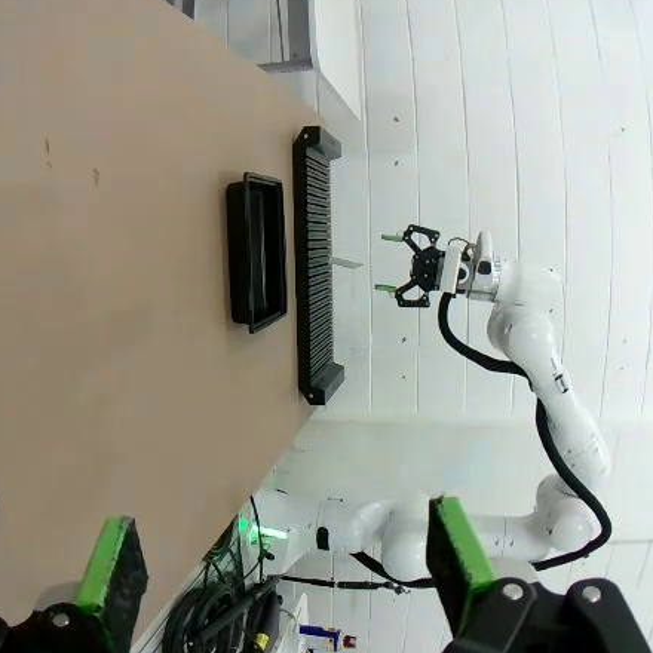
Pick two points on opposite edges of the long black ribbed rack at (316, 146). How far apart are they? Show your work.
Physical span ≈ 47.1 cm
Edges: (316, 126), (320, 404)
Span in the image = √((320 - 316)² + (404 - 126)²) = 278 px
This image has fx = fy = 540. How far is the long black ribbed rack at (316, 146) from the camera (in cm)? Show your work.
Distance from the camera = focal length × physical span / span in the image = 540 × 47.1 / 278 = 91.5 cm
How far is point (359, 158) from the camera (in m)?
2.01
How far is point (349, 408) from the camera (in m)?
2.19
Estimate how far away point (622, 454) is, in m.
1.90
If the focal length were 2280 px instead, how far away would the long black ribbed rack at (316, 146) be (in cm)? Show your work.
Distance from the camera = focal length × physical span / span in the image = 2280 × 47.1 / 278 = 386.3 cm
